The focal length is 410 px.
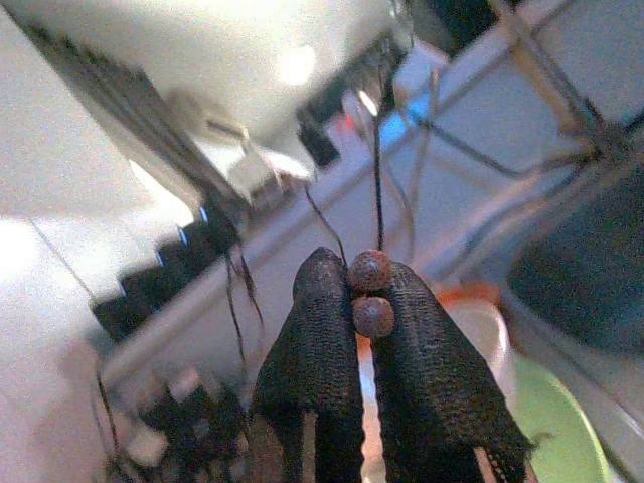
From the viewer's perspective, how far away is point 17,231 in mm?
805

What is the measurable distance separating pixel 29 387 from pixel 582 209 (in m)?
0.839

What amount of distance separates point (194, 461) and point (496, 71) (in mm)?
682

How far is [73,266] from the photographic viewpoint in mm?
867

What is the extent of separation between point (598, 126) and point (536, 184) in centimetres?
10.4

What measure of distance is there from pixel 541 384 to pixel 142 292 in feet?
2.205

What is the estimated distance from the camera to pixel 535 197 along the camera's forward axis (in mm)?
569

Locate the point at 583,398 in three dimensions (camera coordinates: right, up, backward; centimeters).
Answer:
(14.3, -8.7, -22.6)

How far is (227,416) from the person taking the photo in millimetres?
618

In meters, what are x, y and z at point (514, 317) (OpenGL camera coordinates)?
(0.170, -0.068, -0.365)

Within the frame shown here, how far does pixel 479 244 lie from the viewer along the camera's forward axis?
0.589 meters

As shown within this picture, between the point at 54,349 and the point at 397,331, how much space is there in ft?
2.708

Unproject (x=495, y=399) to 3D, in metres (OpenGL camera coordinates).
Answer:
(0.025, -0.024, -0.061)

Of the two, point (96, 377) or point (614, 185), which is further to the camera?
point (96, 377)

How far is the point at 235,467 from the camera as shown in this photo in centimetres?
51.6

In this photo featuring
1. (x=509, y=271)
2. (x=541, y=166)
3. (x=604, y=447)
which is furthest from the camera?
(x=541, y=166)

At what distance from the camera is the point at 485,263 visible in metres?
0.529

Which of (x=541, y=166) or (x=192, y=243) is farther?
(x=192, y=243)

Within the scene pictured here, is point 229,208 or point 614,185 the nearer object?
point 614,185

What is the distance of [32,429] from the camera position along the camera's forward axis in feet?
1.998

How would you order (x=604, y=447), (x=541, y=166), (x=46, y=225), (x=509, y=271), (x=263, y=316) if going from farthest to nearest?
(x=46, y=225), (x=263, y=316), (x=541, y=166), (x=509, y=271), (x=604, y=447)

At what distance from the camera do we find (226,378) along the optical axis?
2.257ft

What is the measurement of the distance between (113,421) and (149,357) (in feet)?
0.393
